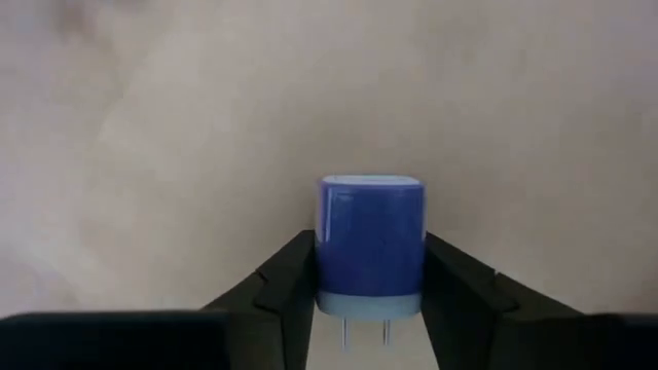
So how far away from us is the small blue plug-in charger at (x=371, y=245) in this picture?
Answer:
about 8.4 cm
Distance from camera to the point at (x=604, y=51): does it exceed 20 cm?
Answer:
no
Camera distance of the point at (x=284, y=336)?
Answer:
about 6.2 cm
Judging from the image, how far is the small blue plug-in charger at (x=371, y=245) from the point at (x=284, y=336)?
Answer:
about 3.2 cm
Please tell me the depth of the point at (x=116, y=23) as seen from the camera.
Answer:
about 10.9 cm
